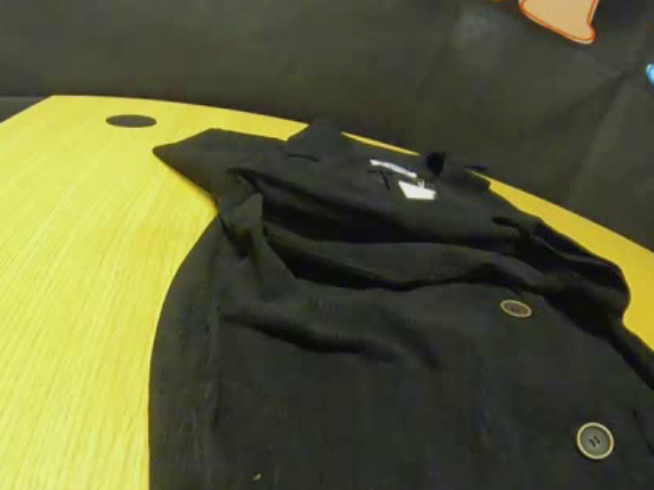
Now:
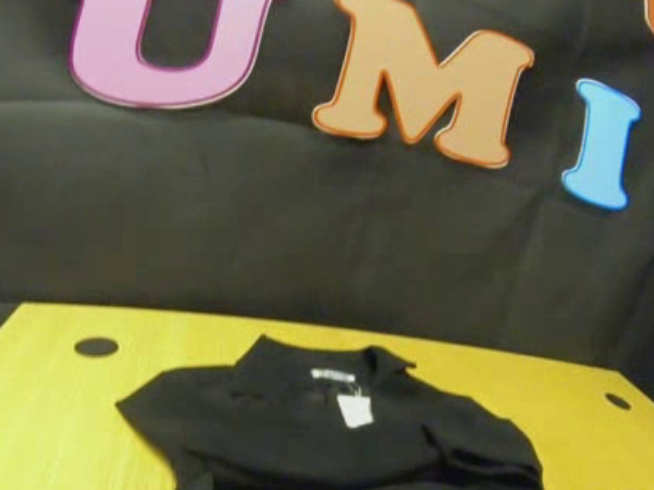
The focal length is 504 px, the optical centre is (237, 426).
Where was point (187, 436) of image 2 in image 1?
[237, 159]
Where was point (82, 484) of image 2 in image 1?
[97, 209]
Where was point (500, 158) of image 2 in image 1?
[585, 36]
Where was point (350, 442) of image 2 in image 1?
[418, 205]
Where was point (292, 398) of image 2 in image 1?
[350, 168]
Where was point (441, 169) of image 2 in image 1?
[522, 30]
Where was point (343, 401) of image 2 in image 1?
[405, 185]
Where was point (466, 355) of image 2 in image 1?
[530, 200]
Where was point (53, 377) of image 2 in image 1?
[82, 139]
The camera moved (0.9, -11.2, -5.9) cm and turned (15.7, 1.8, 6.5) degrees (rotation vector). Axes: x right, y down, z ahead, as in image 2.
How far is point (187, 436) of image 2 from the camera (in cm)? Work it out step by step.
Same point in image 1: (237, 159)
Lens distortion: too large to triangulate
Depth by eye ≈ 38.5 cm
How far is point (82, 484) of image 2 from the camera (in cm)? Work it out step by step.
Same point in image 1: (97, 209)
Lens distortion: too large to triangulate
Depth by eye ≈ 36.8 cm
